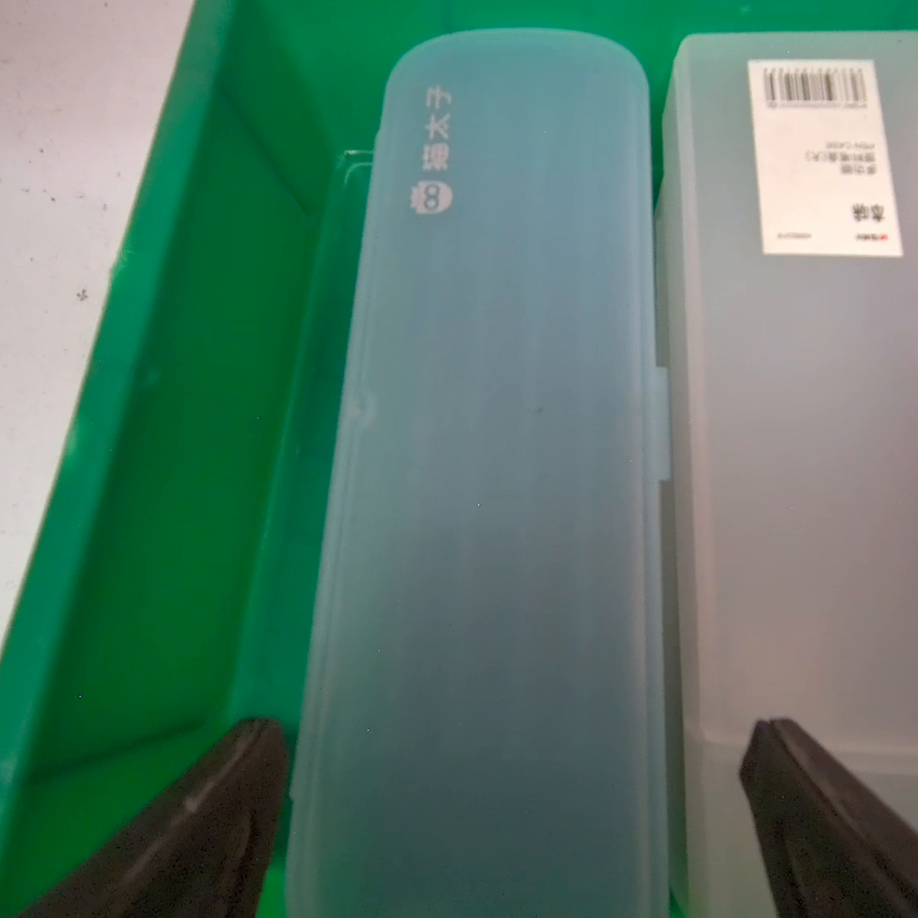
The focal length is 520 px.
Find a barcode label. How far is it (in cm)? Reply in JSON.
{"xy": [792, 84], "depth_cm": 13.6}
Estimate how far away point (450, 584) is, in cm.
10.7
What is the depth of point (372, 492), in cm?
11.3
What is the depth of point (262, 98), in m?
0.14
